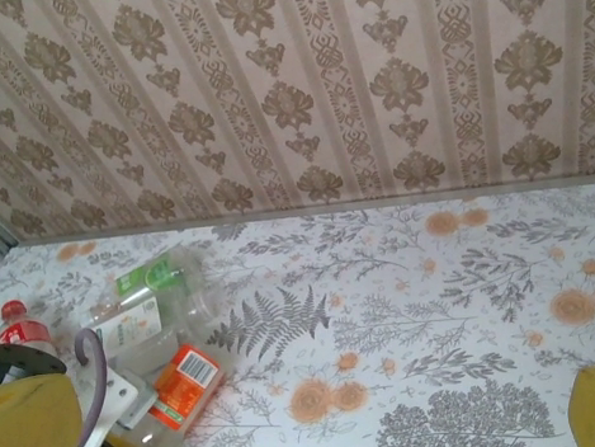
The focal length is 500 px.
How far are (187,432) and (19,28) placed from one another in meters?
0.519

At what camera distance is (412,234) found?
622 mm

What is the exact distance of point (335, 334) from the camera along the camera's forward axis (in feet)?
1.844

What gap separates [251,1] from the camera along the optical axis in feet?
1.740

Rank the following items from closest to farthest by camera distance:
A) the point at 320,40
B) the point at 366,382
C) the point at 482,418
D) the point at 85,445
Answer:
the point at 85,445 < the point at 482,418 < the point at 366,382 < the point at 320,40

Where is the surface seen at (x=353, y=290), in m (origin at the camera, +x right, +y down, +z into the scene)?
(0.067, 0.079, 0.595)

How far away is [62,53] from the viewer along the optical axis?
62.6 centimetres

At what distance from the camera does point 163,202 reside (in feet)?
2.655

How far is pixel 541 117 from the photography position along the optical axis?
1.863 ft

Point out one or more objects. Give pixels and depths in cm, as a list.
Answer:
- red-capped bottle (20, 326): 66.1 cm
- green-labelled bottle (145, 277): 65.1 cm

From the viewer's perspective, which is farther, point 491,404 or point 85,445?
point 491,404

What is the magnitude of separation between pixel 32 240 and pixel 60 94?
370 millimetres

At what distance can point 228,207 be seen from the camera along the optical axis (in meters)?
0.788

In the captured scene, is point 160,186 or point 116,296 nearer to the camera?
point 116,296

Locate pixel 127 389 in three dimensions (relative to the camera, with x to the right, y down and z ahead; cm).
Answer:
(-15.1, 14.7, 45.2)

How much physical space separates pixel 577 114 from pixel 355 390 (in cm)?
40.2

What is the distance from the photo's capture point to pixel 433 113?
59.2 cm

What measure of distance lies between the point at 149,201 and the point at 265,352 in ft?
1.186
